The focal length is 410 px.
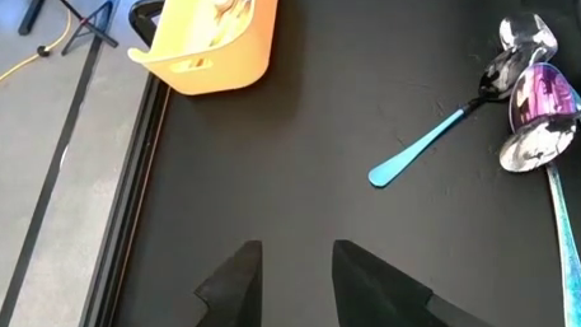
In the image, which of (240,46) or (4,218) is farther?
(4,218)

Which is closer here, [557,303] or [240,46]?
[557,303]

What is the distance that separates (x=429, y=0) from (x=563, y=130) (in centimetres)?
19.0

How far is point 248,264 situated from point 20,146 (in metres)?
2.225

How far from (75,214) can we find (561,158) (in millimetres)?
1653

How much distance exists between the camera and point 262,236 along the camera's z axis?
14.42 inches

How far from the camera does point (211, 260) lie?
37.1 cm

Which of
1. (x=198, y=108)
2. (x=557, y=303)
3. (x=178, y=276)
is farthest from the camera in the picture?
(x=198, y=108)

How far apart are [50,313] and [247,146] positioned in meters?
1.389

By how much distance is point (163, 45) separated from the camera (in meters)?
0.477

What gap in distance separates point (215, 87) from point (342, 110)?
0.465 feet

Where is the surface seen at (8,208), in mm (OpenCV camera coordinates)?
(-1261, 197, 1723)

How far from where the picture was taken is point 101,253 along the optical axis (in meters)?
0.392

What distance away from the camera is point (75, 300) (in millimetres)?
1381

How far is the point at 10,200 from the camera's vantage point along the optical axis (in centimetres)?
173.9

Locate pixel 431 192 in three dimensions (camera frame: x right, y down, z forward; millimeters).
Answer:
(112, 24, 338)

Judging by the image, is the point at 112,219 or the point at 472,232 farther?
the point at 112,219

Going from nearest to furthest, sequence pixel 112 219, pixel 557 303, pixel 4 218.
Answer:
pixel 557 303, pixel 112 219, pixel 4 218

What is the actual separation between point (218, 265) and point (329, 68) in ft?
0.743

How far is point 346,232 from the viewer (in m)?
0.345

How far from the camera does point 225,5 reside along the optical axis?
51.9 cm

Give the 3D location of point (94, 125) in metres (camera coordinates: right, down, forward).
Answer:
(-0.880, -0.171, 1.788)

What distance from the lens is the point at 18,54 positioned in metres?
2.302
